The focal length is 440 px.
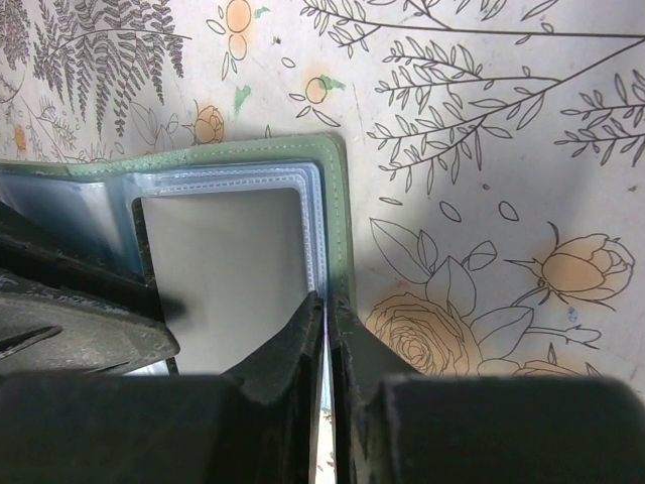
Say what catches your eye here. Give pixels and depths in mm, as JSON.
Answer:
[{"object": "grey credit card", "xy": [220, 272], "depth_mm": 169}, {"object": "card holder", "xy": [336, 192], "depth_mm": 140}]

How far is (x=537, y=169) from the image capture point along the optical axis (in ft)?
0.337

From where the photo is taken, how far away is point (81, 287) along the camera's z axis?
0.485 feet

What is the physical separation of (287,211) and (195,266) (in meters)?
0.050

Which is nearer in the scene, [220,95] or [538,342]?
[538,342]

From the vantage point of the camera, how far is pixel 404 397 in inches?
1.27

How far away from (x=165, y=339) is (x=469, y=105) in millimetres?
116

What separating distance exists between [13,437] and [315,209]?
11.5 cm

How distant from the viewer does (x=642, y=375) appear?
0.324 ft

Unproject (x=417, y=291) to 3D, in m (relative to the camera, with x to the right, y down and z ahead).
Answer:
(0.029, 0.015, 0.132)

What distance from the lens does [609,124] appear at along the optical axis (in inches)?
3.61

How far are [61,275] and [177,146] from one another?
2.92 inches

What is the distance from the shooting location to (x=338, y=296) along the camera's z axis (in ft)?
0.458

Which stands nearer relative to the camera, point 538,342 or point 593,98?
point 593,98

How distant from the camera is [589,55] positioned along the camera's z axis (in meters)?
0.091

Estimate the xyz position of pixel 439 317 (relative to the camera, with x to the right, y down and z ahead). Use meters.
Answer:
(0.035, 0.022, 0.129)

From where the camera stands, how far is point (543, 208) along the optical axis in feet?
0.341

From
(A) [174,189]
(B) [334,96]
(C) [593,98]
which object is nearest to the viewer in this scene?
(C) [593,98]
